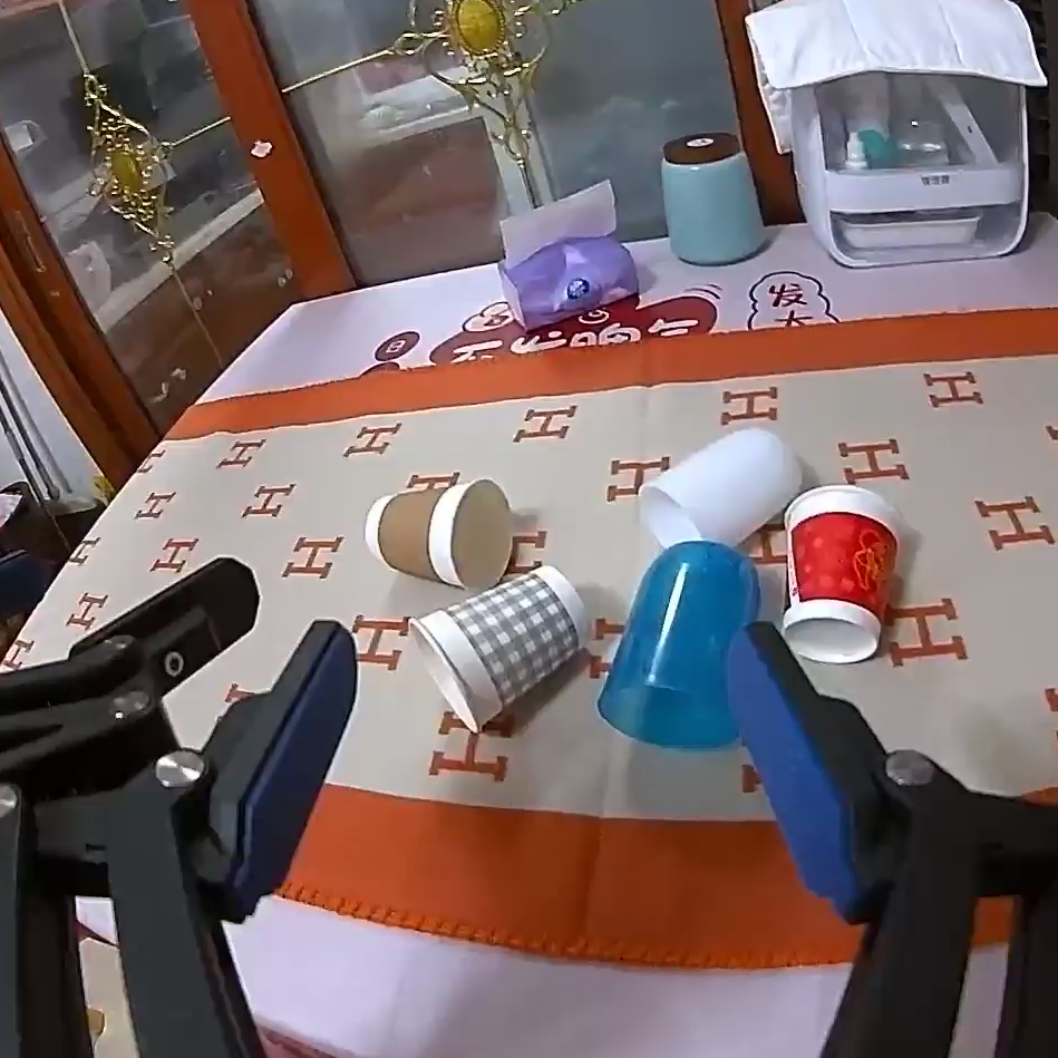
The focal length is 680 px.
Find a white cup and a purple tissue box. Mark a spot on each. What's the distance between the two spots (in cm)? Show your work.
White cup: pixel (728, 486), depth ≈ 40.2 cm
Purple tissue box: pixel (573, 275), depth ≈ 71.3 cm
Gap across the image ≈ 22.4 cm
Depth gap = 71.3 - 40.2 = 31.1 cm
Distance = √(gap across the image² + depth gap²) = √(22.4² + 31.1²) = 38.3 cm
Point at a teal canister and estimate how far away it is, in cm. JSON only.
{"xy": [709, 190], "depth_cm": 69.3}
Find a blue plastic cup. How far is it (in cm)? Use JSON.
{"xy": [697, 598], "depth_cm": 34.1}
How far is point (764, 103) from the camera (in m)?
0.71
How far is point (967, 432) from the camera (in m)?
0.44
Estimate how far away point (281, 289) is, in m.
1.15
